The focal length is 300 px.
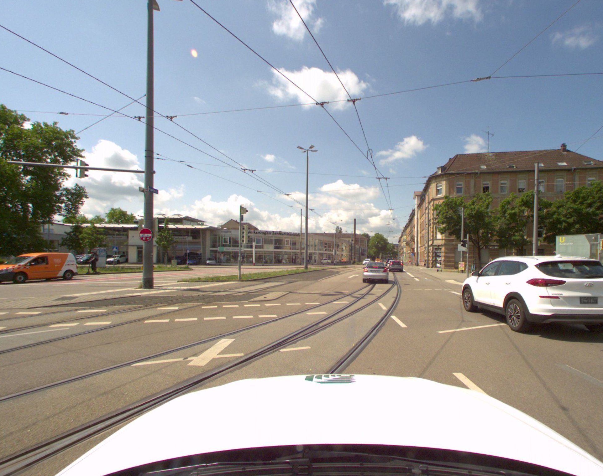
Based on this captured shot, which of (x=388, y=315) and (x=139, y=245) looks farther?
(x=139, y=245)

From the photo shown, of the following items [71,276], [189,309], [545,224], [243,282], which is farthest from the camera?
[545,224]

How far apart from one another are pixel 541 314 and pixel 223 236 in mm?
61697

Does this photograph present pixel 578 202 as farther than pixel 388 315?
Yes

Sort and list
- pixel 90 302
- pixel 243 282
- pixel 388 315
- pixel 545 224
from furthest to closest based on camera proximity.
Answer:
pixel 545 224 → pixel 243 282 → pixel 90 302 → pixel 388 315

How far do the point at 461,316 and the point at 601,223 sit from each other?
1714 inches

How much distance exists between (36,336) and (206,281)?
39.5ft

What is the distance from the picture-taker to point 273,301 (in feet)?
34.7

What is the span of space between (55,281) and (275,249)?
4579cm

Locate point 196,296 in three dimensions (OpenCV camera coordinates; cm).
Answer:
(-401, 225, 1201)

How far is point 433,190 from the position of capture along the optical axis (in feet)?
164

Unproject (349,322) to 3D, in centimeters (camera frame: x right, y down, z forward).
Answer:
(115, 197, 693)

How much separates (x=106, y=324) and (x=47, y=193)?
126ft

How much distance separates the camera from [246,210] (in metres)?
20.1

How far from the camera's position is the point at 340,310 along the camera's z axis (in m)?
8.61

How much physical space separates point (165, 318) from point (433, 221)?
4921 cm

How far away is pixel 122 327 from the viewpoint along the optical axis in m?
6.84

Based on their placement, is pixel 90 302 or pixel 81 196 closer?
pixel 90 302

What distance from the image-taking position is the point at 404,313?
8029 mm

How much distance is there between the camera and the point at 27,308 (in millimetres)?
9085

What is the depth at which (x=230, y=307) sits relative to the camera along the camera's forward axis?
9.24 metres

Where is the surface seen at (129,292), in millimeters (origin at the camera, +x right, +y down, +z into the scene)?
(-6951, 2246, 12961)

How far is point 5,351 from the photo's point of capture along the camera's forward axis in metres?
5.14
